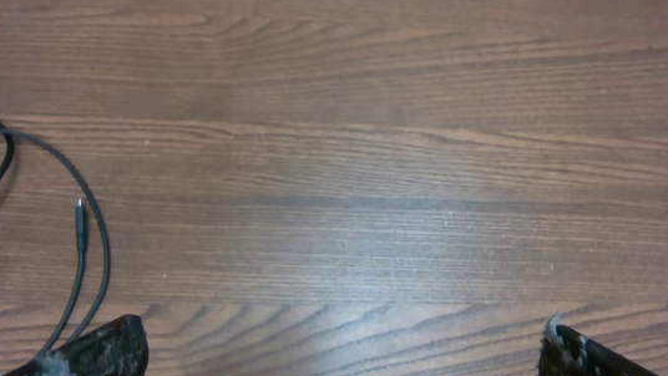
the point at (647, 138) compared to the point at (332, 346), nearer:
point at (332, 346)
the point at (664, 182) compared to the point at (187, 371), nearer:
point at (187, 371)
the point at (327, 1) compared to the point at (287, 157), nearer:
point at (287, 157)
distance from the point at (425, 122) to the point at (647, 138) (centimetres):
23.0
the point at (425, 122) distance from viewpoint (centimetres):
38.4
